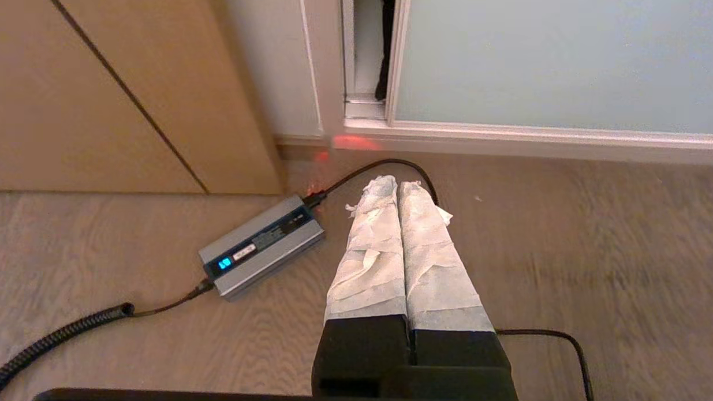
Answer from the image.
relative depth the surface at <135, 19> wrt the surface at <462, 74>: -26.6 cm
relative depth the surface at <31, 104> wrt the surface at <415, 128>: -26.7 cm
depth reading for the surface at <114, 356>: 67.1 cm
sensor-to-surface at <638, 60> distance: 63.5 cm
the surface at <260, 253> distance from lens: 69.8 cm
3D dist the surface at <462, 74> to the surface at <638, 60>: 29.0 cm
